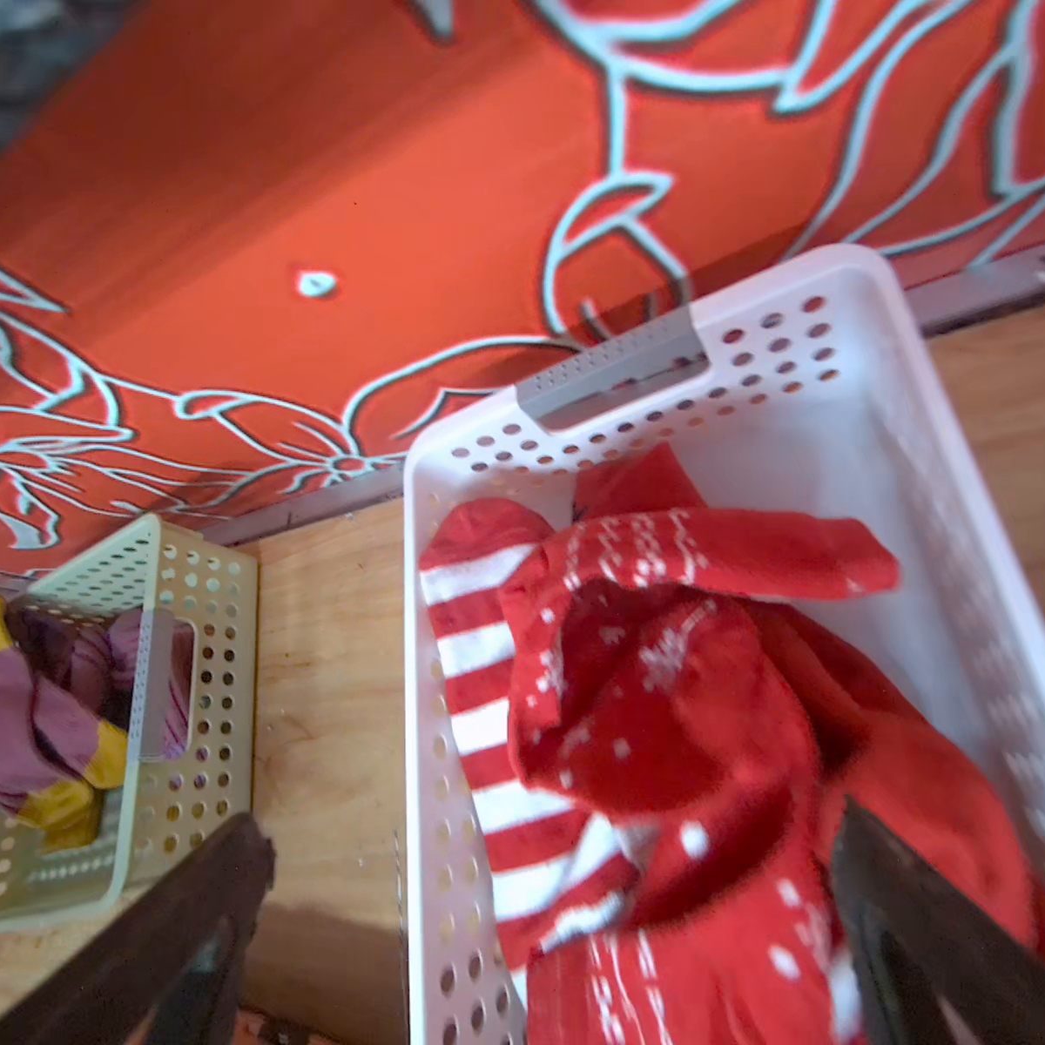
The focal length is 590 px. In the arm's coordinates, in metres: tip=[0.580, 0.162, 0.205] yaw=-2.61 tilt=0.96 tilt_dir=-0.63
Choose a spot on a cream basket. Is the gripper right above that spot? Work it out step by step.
Cream basket: at (212, 632)
Where the gripper would land: (692, 815)
Offset right in the image ≈ -0.340 m
Offset up in the image ≈ 0.085 m
Image right, in the arm's axes = (cos(yaw), sin(yaw)) = (cos(-2.61), sin(-2.61)) = (-0.862, -0.507)
Image up, in the arm's axes = (-sin(yaw), cos(yaw)) = (0.507, -0.862)
Move = offset right × image right + offset up × image up = -0.340 × (-0.862, -0.507) + 0.085 × (0.507, -0.862) = (0.336, 0.099) m
New position = tip + move = (0.580, 0.162) + (0.336, 0.099) = (0.916, 0.261) m
Distance to move = √(0.336² + 0.099²) = 0.350 m
Lined up (within 0.02 m)? 0.350 ≥ 0.02, so no
